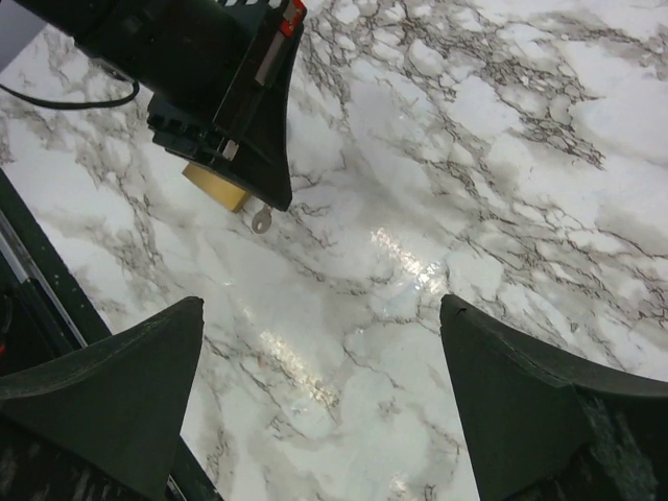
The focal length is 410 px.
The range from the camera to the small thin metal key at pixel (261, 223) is 35.3 cm.
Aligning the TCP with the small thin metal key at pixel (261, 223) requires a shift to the left.
